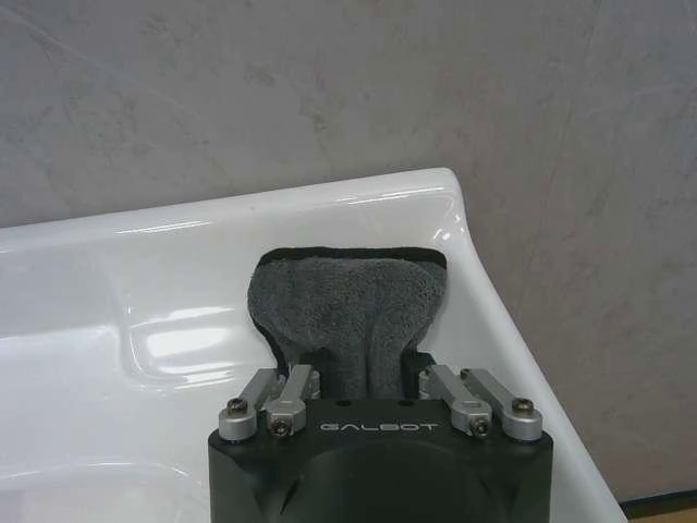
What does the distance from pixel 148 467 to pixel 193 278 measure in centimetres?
10.2

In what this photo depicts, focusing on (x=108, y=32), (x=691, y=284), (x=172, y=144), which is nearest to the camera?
(x=108, y=32)

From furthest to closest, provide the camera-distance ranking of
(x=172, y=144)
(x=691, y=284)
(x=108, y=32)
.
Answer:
(x=691, y=284)
(x=172, y=144)
(x=108, y=32)

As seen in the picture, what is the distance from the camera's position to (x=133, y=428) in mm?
225

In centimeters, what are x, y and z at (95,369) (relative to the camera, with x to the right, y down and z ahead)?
(-14.6, 6.3, 25.0)

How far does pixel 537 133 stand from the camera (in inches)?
10.02

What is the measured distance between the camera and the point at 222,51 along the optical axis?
201 mm

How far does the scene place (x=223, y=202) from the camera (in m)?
0.25

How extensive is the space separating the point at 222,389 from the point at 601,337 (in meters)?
0.36

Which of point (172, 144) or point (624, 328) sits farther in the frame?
point (624, 328)

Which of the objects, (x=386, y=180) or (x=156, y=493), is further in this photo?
(x=386, y=180)

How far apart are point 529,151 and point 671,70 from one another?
0.276ft

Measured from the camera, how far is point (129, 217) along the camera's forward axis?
0.801 feet

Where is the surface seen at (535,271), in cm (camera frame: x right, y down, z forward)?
(15.4, 0.6, 33.8)

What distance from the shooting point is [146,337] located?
0.834 feet

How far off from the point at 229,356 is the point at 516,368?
0.15 metres

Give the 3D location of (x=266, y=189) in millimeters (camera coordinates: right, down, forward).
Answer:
(-45, -45, 253)

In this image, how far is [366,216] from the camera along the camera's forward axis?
241 mm

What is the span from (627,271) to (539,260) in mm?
88

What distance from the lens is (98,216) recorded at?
0.25 metres

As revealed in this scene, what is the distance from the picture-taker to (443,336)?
8.74 inches

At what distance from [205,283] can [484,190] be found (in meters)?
0.19
